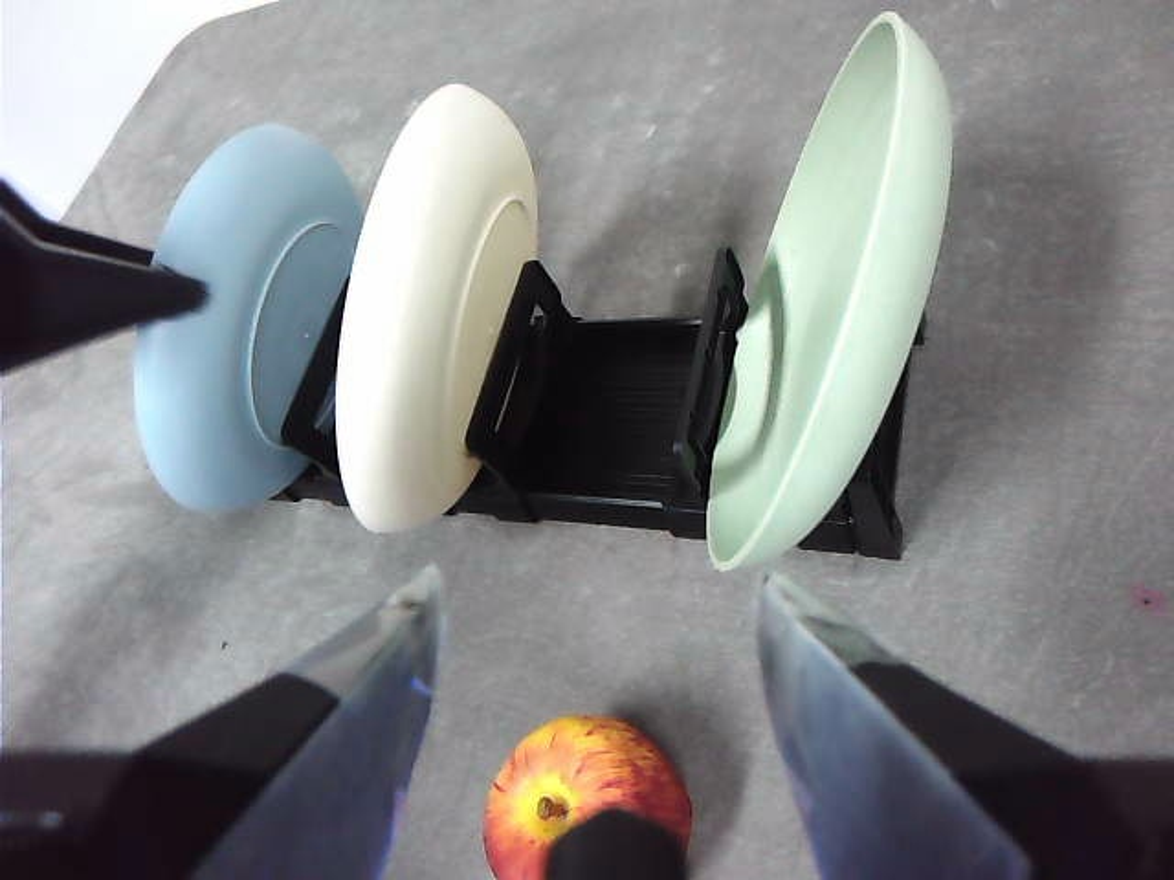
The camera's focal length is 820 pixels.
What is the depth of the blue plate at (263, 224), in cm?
37.6
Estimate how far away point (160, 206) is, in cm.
74.0
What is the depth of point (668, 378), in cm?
42.7
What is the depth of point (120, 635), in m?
0.507
